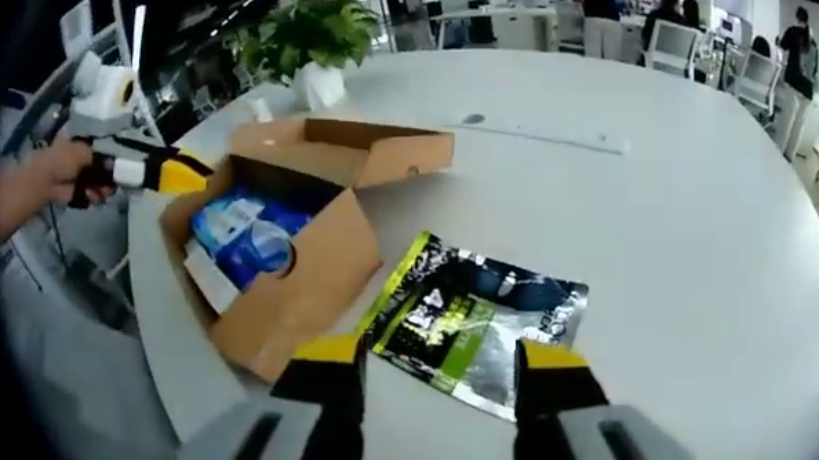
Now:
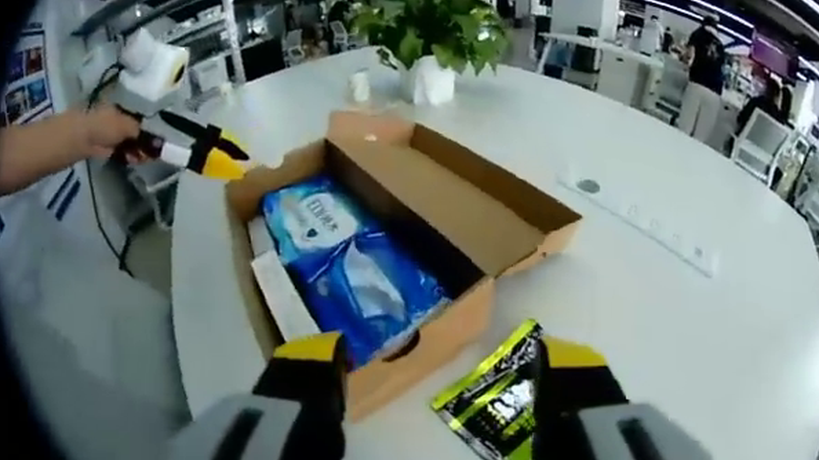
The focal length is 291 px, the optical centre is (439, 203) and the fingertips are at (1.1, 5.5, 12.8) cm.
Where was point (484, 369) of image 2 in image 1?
[392, 288]
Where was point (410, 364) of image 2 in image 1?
[306, 287]
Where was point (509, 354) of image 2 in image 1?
[413, 269]
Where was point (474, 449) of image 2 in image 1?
[403, 368]
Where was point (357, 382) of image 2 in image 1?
[250, 303]
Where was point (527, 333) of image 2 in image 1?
[425, 246]
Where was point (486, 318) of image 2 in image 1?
[372, 237]
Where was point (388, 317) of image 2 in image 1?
[280, 253]
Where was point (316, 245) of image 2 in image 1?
[235, 236]
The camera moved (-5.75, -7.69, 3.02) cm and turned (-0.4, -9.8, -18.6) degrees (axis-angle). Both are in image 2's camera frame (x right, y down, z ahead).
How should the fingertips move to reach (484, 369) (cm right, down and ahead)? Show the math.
Same point in image 1: (392, 288)
Lens distortion: too large to triangulate
Estimated depth ~ 21.0 cm
Right of the camera ~ 3.7 cm
Down from the camera ~ 13.7 cm
From the fingertips = (right, down, depth) - fingertips = (3.7, 13.7, 21.0) - (1.1, 5.5, 12.8) = (2.6, 8.2, 8.2) cm
Between the fingers? no
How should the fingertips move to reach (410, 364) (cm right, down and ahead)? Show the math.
Same point in image 1: (306, 287)
Lens distortion: too large to triangulate
Estimated depth ~ 17.3 cm
Right of the camera ~ -2.0 cm
Down from the camera ~ 10.8 cm
From the fingertips = (right, down, depth) - fingertips = (-2.0, 10.8, 17.3) - (1.1, 5.5, 12.8) = (-3.1, 5.3, 4.5) cm
Between the fingers? no
